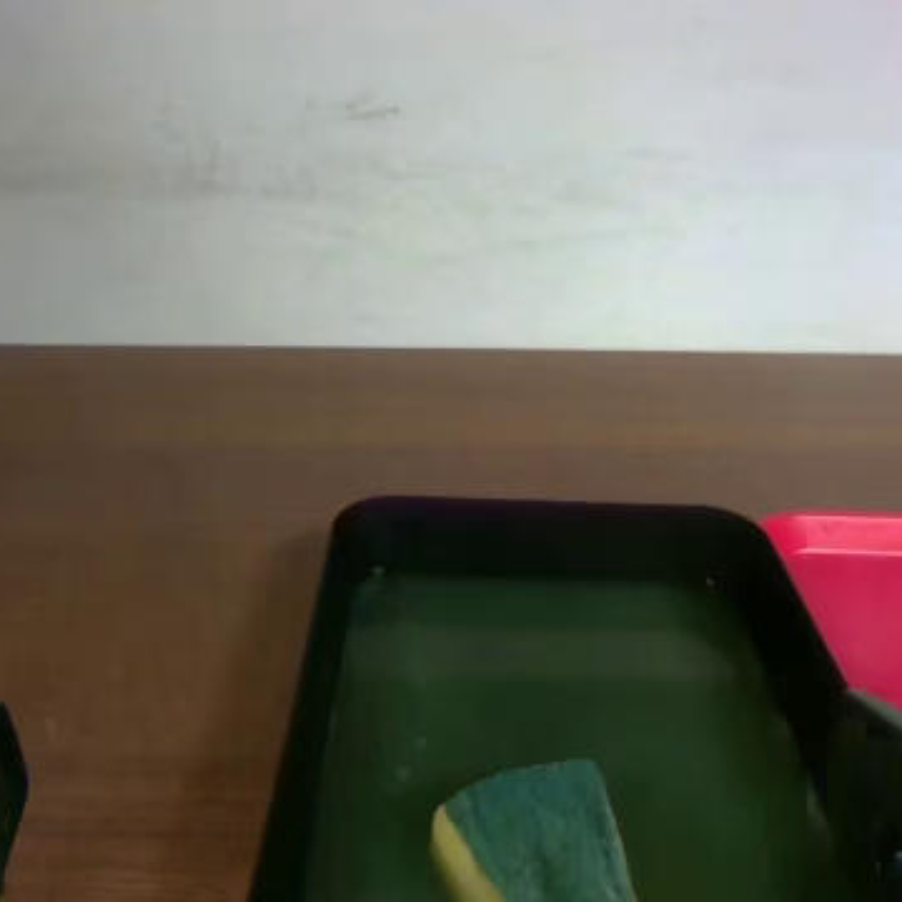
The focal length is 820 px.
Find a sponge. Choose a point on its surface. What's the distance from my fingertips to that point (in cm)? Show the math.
Where the fingertips would meet: pixel (421, 740), depth ≈ 9.5 cm
Sponge: pixel (539, 830), depth ≈ 23.9 cm
Forward = object depth − fingertip depth = 23.9 − 9.5 = 14.4 cm
Right of the fingertips ≈ 3.4 cm
Down from the fingertips ≈ 7.8 cm
Total distance = √(forward² + right² + down²) = √(14.4² + 3.4² + 7.8²) = 16.7 cm
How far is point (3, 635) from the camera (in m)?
0.347
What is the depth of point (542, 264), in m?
0.597
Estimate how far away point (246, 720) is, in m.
0.310
